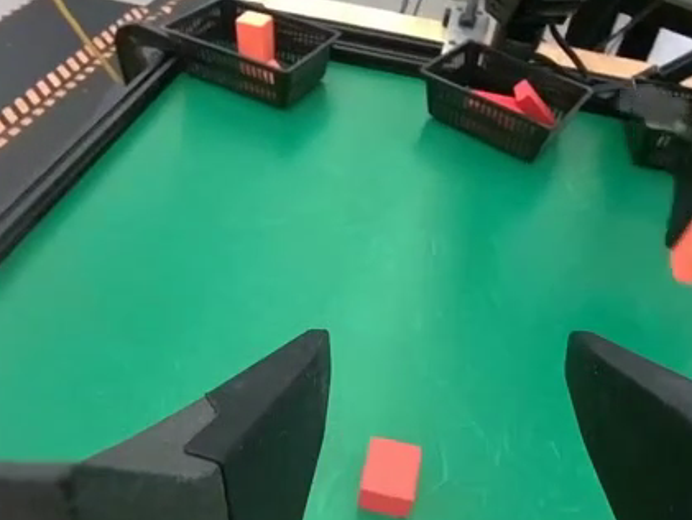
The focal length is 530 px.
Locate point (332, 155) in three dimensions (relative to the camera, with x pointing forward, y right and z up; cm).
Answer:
(52.3, -1.1, 10.1)

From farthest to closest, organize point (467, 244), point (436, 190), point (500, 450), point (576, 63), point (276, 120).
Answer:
point (576, 63), point (276, 120), point (436, 190), point (467, 244), point (500, 450)

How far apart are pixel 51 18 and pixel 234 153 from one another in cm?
244.8

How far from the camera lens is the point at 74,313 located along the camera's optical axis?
0.385 metres

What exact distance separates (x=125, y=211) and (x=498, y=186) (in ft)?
1.091

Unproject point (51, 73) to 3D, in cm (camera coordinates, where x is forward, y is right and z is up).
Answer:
(215.1, -111.6, 71.2)

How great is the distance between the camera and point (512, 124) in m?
0.510

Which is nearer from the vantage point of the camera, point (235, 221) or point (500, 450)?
point (500, 450)

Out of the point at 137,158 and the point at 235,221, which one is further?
the point at 137,158

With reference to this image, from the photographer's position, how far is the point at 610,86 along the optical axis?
1.982 feet

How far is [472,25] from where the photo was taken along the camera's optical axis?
0.704 meters

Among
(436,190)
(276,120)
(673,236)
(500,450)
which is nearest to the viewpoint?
(500,450)

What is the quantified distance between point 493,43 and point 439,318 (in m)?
0.390

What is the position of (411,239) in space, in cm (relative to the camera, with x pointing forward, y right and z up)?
(45.0, 5.7, 1.7)

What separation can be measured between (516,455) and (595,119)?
44.2cm

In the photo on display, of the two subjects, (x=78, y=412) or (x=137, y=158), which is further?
(x=137, y=158)

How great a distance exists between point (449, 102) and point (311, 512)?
0.413m

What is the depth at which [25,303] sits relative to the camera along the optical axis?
0.389 metres

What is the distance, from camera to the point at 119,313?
386mm

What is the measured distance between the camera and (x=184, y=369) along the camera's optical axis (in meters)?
0.358

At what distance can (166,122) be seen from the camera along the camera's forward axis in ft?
1.782

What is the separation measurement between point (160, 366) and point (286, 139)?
0.266 meters

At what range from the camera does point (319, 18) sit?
0.702m
